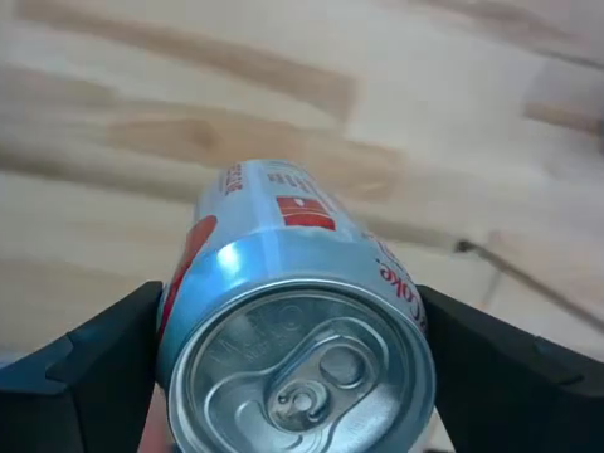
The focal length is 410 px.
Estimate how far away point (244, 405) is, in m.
0.081
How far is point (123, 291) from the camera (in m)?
0.282
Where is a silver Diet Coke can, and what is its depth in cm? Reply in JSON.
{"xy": [291, 365], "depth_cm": 7.8}
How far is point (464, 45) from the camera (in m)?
0.284
